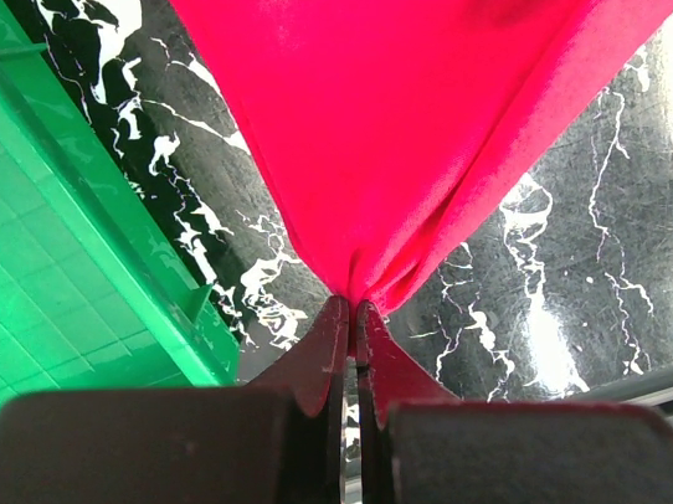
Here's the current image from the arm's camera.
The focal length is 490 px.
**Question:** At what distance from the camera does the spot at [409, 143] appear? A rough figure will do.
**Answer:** 7 in

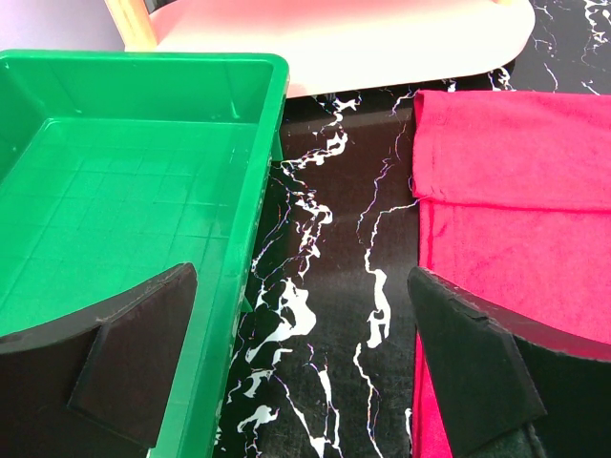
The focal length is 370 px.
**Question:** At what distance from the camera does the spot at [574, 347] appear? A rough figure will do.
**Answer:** 3 in

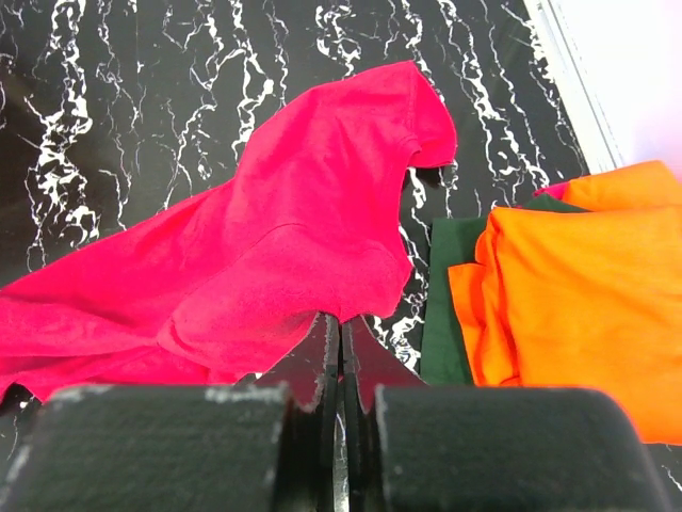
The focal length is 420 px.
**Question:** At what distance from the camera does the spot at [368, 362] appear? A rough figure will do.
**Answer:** 4 in

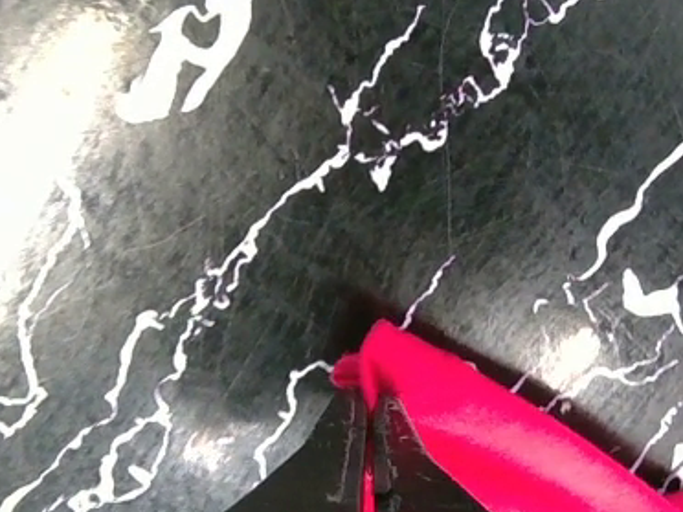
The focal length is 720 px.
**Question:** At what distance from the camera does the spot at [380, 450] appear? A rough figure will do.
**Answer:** 4 in

